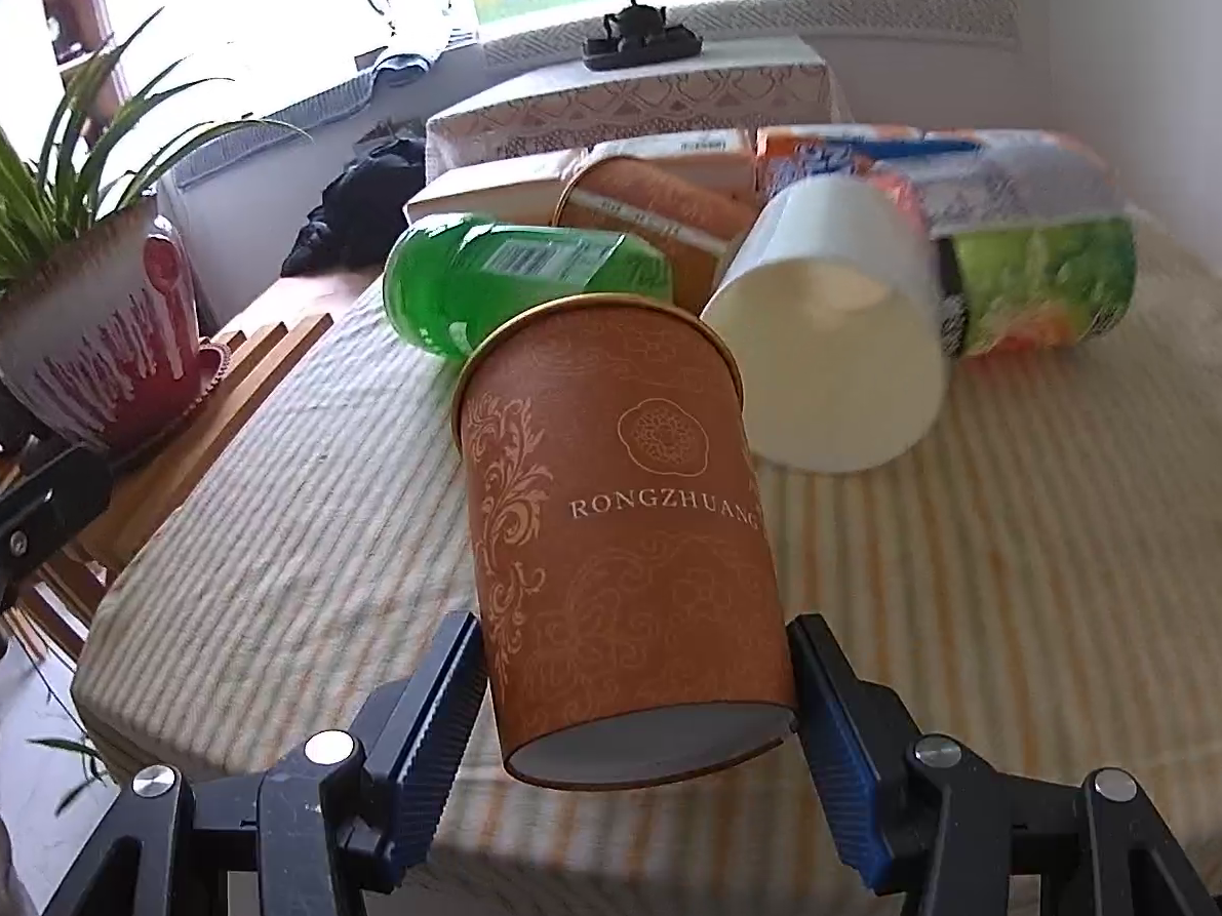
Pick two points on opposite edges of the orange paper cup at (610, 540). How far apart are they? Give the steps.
True span ≈ 5.2 cm
Endpoints: (475, 562), (761, 517)
Span in pixels = √((761 - 475)² + (562 - 517)²) = 290 px
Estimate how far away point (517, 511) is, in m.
0.108
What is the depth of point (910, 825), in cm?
6.4
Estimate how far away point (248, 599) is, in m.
0.193
